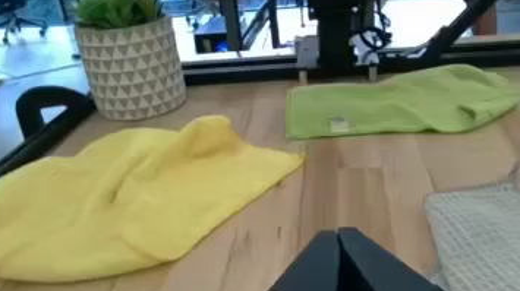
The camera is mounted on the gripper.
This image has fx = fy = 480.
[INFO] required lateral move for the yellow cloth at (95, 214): Left
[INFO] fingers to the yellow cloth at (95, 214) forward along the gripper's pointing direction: 30.7 centimeters
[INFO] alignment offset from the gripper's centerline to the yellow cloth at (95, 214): 19.5 centimeters left / 13.9 centimeters down
